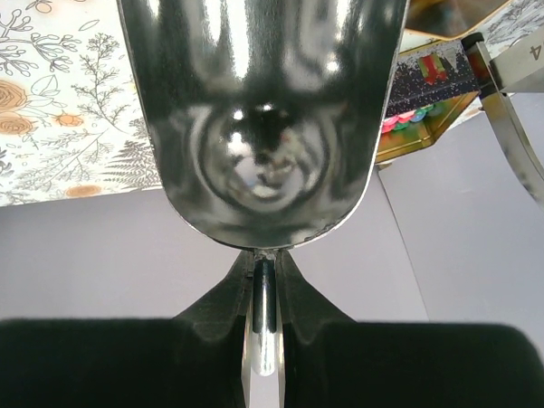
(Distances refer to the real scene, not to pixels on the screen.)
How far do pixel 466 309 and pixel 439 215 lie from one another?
188 millimetres

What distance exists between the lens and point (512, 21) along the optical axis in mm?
326

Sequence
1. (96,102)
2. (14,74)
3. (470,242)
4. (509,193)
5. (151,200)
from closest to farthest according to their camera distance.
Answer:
(14,74), (96,102), (151,200), (509,193), (470,242)

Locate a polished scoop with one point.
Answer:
(261, 114)

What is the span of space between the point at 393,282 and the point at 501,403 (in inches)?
29.98

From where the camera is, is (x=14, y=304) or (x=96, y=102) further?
(x=14, y=304)

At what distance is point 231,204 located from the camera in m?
0.110

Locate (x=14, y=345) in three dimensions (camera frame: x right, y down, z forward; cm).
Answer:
(-2.3, 1.3, 3.2)

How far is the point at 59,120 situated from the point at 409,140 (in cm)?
40.9

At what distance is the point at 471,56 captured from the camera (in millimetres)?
337

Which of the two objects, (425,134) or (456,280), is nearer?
(425,134)

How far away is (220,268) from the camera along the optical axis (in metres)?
0.570

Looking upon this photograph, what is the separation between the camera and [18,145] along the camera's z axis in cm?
29.6

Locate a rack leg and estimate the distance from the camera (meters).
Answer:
(514, 141), 0.315 meters

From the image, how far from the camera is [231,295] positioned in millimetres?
91

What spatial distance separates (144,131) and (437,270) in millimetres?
637

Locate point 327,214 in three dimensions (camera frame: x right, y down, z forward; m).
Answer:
(0.017, 0.003, 0.111)

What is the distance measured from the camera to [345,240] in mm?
709

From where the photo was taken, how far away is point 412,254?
0.770m
